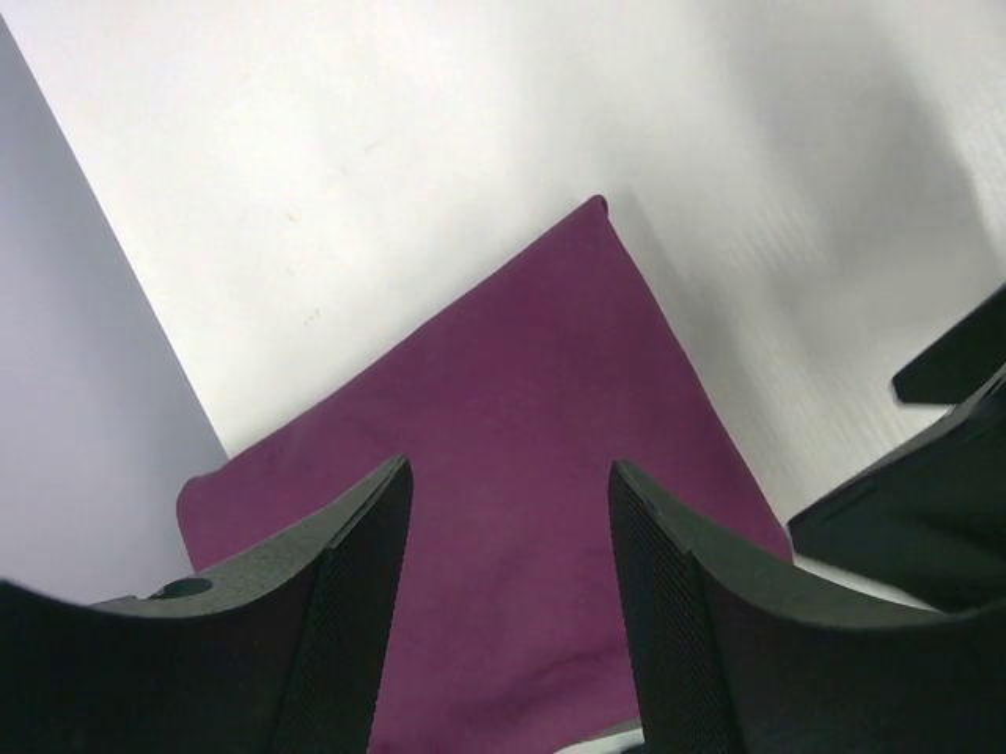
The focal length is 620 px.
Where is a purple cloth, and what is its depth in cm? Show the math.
Pixel: (550, 376)
Opposite edges: (382, 359), (634, 715)
Apparent size = √((634 − 382)² + (715 − 359)²) = 436 px
True size ≈ 20.4 cm
Distance = focal length × true size ÷ apparent size = 620 × 20.4 ÷ 436 = 29.0 cm
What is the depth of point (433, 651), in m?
0.308
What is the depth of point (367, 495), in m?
0.113
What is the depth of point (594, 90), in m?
0.296
